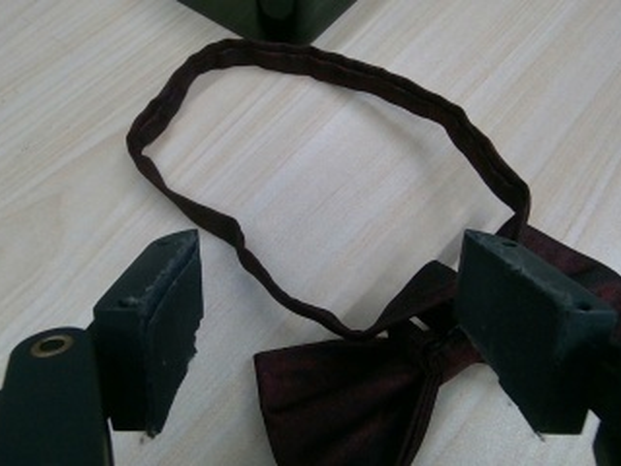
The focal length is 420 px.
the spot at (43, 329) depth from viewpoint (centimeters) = 14.8
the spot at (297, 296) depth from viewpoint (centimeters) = 15.2
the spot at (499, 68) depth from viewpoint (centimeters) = 19.5
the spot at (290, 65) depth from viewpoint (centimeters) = 19.4
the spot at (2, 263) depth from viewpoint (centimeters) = 15.9
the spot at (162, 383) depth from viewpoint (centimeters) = 7.6
